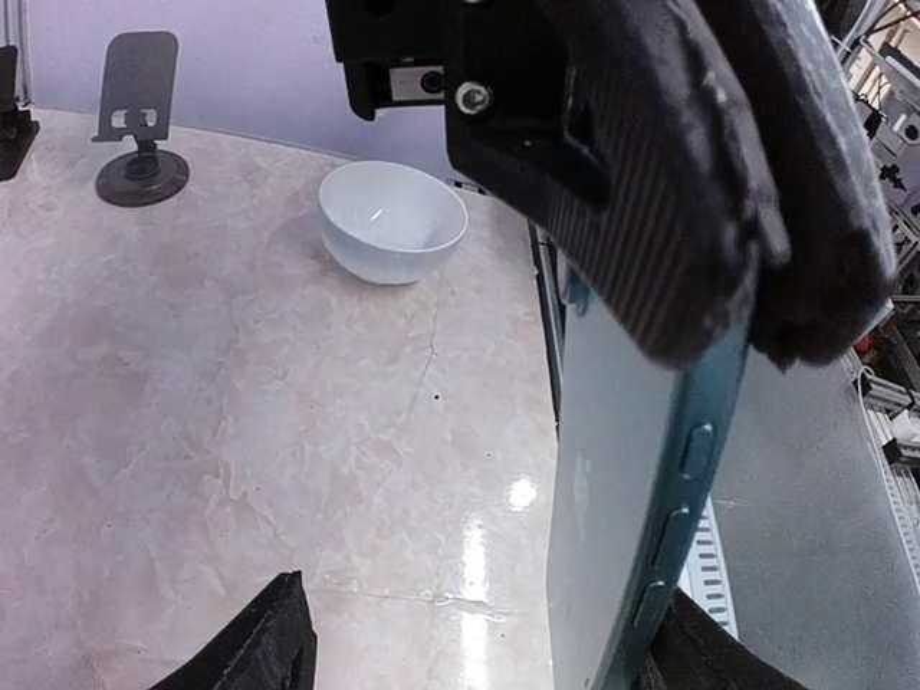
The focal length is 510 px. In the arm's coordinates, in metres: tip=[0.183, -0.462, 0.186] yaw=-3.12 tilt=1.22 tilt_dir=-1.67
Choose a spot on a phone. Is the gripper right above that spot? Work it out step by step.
Phone: at (643, 427)
Where the gripper would land: (467, 596)
Offset right in the picture ≈ 0.005 m
Offset up in the picture ≈ 0.006 m
Picture right, in the arm's axes = (cos(yaw), sin(yaw)) = (cos(-3.12), sin(-3.12)) = (-1.000, -0.022)
Picture up, in the arm's axes = (-sin(yaw), cos(yaw)) = (0.022, -1.000)
Move = offset right × picture right + offset up × picture up = 0.005 × (-1.000, -0.022) + 0.006 × (0.022, -1.000) = (-0.005, -0.006) m
Target = tip + move = (0.183, -0.462) + (-0.005, -0.006) = (0.178, -0.468) m
Length of the move = √((-0.005)² + (-0.006)²) = 0.008 m
Lined up (within 0.02 m)? 0.008 < 0.02, so yes
